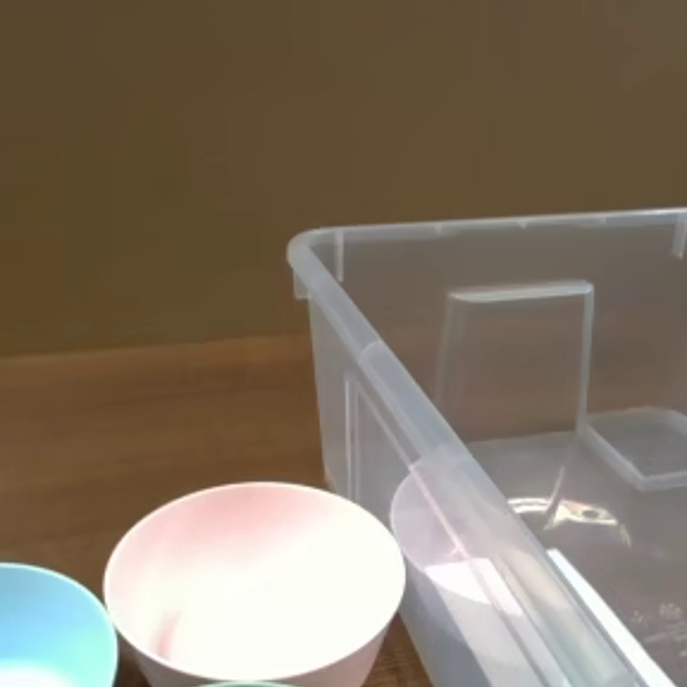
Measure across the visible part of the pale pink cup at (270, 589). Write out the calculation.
Actual size ≈ 11.7 cm
Edges: (106, 583), (401, 595)
Size in the image = √((401 − 106)² + (595 − 583)²) = 295 px
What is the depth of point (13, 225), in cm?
54.2
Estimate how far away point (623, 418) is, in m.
0.502
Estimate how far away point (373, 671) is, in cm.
32.4
